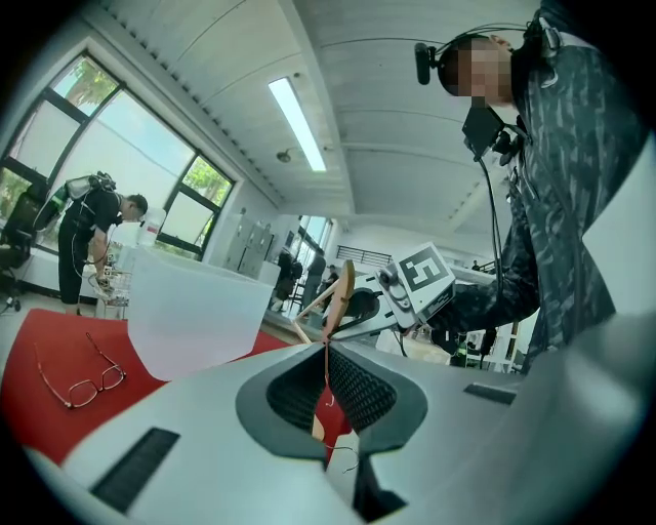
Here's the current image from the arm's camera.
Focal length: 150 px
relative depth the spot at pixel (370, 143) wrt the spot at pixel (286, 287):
-7 feet.
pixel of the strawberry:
Strawberry not found.
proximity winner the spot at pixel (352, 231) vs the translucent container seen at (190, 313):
The translucent container seen at (190, 313).
